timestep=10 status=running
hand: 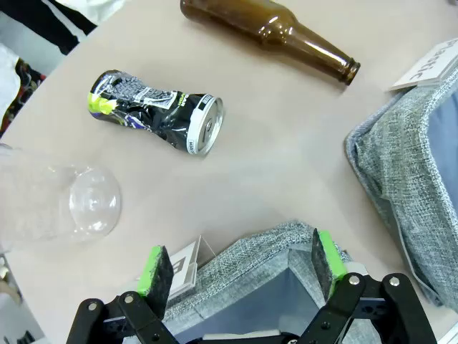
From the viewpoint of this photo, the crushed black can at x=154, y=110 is 8.5 inches away.
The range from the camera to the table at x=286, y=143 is 9.5 inches.
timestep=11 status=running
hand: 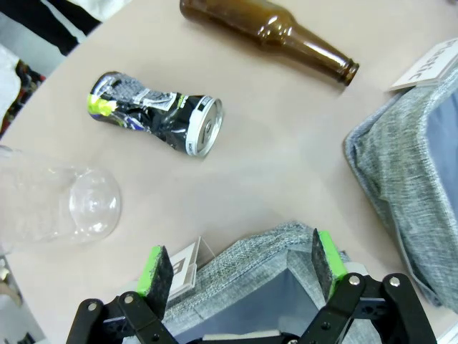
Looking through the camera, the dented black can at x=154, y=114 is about 8.5 inches away.
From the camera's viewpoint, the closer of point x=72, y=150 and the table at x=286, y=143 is the table at x=286, y=143.
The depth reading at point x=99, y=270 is 10.3 inches.
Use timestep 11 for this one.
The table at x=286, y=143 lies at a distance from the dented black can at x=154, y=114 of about 4.9 inches.
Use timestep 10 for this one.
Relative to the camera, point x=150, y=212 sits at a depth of 10.1 inches.
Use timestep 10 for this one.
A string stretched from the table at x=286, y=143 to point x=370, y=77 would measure 4.8 inches.
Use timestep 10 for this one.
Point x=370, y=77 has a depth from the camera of 9.2 inches.
